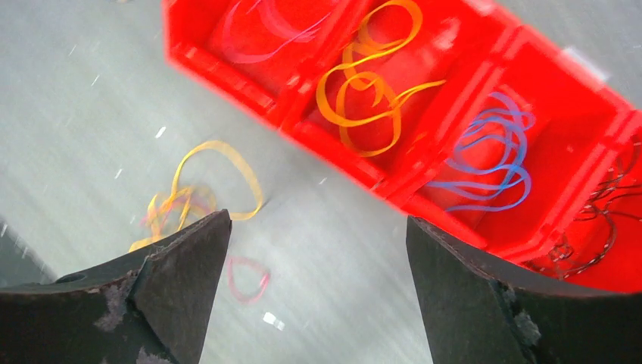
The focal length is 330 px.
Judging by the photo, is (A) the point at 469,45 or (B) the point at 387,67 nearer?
(A) the point at 469,45

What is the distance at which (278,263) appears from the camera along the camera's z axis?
0.35m

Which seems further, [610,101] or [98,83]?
[98,83]

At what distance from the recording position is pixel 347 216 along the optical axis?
351mm

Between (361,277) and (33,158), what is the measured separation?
0.36 metres

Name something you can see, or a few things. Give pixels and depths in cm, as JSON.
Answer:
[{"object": "red bin", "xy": [228, 76], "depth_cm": 28.9}]

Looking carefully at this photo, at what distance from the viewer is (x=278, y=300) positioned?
1.183 feet

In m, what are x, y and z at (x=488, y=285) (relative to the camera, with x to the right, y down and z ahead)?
(0.039, 0.024, 0.076)

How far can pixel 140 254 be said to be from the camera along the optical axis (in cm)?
9.4

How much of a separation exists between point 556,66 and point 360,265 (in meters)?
0.26

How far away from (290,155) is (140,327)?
27.1 cm

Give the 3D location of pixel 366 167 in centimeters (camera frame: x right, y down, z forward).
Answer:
(3.9, -1.4, 29.9)

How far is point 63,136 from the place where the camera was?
330 millimetres

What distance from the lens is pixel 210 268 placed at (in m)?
0.12

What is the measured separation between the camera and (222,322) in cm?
36.1

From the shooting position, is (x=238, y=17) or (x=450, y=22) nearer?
(x=450, y=22)

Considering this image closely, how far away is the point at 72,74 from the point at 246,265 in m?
0.26

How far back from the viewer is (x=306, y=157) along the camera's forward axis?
340mm
